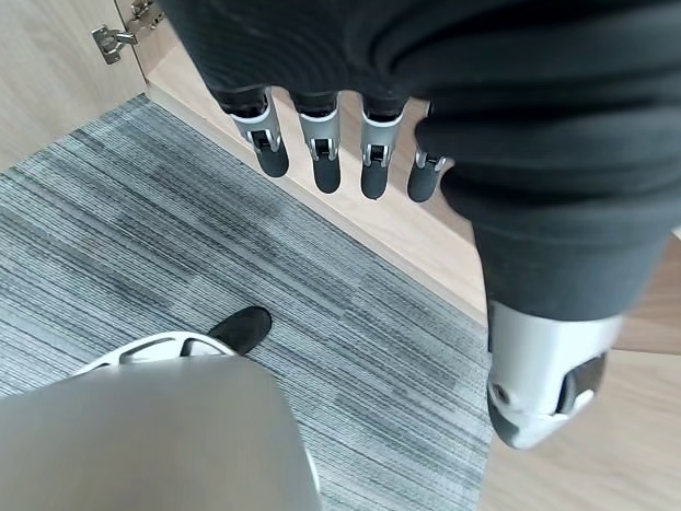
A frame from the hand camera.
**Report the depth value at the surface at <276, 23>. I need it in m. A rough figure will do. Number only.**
0.06

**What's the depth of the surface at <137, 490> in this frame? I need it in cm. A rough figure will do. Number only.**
12

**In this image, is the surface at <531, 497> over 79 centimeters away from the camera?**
no

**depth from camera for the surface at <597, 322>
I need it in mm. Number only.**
62

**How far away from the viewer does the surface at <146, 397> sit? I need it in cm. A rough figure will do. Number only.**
17

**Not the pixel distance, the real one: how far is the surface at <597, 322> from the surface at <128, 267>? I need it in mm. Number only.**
621

